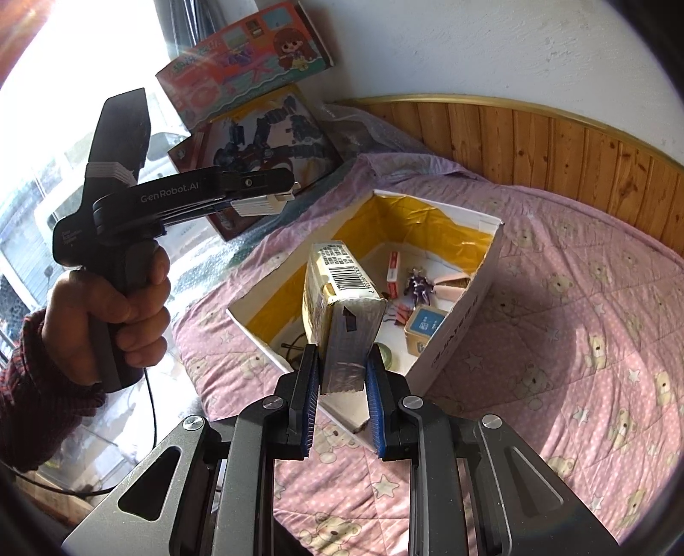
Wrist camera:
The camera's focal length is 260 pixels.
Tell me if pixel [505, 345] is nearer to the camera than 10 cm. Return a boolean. False
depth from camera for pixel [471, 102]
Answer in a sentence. I'd estimate 47.5 cm.
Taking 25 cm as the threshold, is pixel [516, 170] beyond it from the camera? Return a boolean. True
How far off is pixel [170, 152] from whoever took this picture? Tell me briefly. Approximately 55.5 cm.
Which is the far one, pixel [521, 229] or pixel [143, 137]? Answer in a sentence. Pixel [521, 229] is further.
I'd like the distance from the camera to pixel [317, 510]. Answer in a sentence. I'd estimate 21.1 cm.
